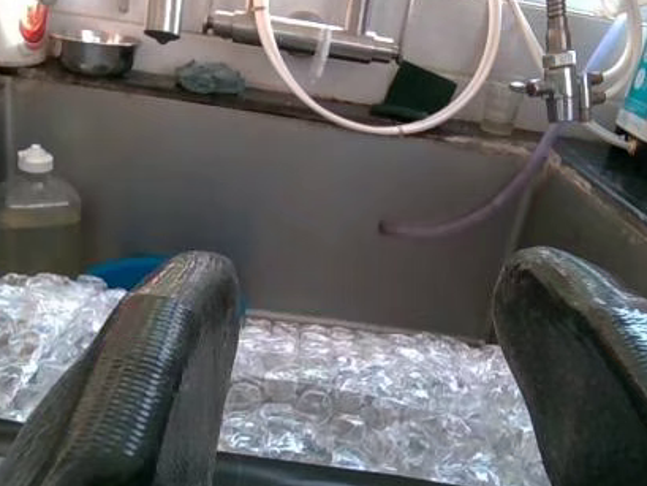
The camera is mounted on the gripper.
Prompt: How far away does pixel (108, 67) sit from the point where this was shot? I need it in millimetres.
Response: Its depth is about 588 millimeters.

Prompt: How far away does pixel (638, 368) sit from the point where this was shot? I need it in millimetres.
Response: Its depth is about 65 millimeters.

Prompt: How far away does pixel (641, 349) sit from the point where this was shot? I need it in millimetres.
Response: Its depth is about 67 millimeters.

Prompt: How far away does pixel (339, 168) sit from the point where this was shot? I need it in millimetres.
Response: Its depth is about 606 millimeters.

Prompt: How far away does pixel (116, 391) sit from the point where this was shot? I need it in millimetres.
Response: Its depth is about 62 millimeters.

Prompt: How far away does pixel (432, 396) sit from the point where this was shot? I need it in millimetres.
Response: Its depth is about 162 millimeters.

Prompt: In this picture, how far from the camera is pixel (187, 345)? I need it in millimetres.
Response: About 70 millimeters from the camera.

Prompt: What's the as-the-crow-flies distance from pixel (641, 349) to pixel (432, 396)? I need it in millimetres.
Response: Roughly 99 millimeters in a straight line.

